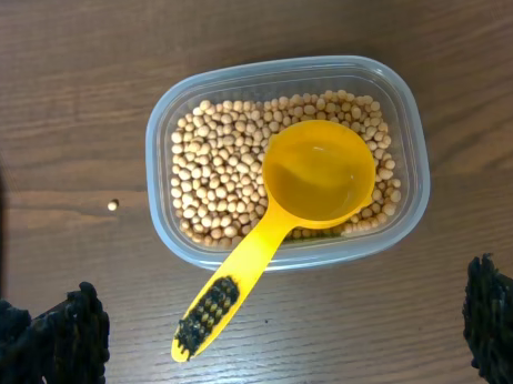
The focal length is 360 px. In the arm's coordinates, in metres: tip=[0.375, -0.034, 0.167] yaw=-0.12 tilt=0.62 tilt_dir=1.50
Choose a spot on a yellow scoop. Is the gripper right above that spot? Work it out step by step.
Yellow scoop: pixel (310, 177)
Spot straight below the gripper: (282, 275)
Gap right in the image: about 0.018 m
Gap up in the image: about 0.061 m
Image right, in the arm's axes = (cos(yaw), sin(yaw)) = (cos(-0.12), sin(-0.12)) = (0.993, -0.120)
Image up, in the arm's axes = (-sin(yaw), cos(yaw)) = (0.120, 0.993)
Move = gap right * image right + gap up * image up = 0.018 * (0.993, -0.120) + 0.061 * (0.120, 0.993) = (0.025, 0.058) m
New position = tip + move = (0.375, -0.034) + (0.025, 0.058) = (0.400, 0.024) m
Length of the move = sqrt(0.025^2 + 0.058^2) = 0.063 m
Lined up (within 0.02 m)? 0.063 >= 0.02, so no
